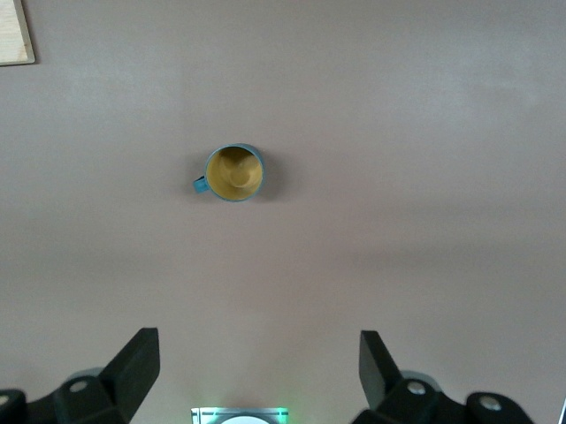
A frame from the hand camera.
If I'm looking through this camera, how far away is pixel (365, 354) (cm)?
13.5 centimeters or so.
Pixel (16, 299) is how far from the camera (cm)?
It's 62.3 centimeters away.
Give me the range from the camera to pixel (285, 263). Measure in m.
Estimated at 0.615 meters.
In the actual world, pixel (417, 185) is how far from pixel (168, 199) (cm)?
42.5 centimeters
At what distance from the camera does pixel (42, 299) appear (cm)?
I'd estimate 62.5 centimeters.
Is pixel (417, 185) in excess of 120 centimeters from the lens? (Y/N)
N
